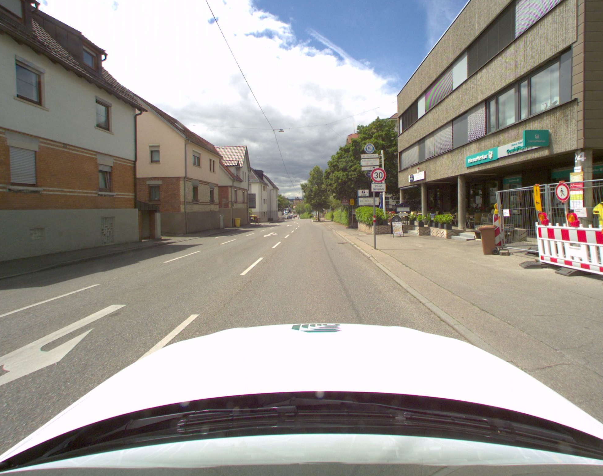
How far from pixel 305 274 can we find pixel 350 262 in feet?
7.43

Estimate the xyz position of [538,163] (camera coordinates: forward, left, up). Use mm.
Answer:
(11126, -9304, 2877)

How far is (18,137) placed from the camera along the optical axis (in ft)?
33.8

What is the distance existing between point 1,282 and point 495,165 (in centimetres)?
1637

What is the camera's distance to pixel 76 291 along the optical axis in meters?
6.35

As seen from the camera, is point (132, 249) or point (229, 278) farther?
point (132, 249)

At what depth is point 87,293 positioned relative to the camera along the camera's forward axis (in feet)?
20.3

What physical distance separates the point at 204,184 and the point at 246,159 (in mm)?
17632

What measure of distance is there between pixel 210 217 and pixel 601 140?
27.5m

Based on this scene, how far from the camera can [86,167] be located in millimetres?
13354

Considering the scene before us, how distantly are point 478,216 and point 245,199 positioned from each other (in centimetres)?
3364

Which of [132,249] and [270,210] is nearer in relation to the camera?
[132,249]

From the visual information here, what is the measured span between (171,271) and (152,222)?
12598mm

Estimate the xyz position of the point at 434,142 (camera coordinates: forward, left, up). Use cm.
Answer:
(1784, -834, 594)

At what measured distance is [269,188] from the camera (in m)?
75.0

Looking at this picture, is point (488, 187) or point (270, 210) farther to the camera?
point (270, 210)

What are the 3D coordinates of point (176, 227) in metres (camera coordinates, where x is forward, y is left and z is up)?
(23.63, 9.73, 0.90)

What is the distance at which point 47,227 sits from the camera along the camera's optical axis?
11.5 metres

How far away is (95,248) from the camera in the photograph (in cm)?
1401

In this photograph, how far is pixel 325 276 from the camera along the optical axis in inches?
297

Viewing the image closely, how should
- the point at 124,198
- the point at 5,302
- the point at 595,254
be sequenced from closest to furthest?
the point at 5,302, the point at 595,254, the point at 124,198

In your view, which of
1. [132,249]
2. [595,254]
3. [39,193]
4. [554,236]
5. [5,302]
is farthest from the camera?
[132,249]

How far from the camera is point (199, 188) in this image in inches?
1041
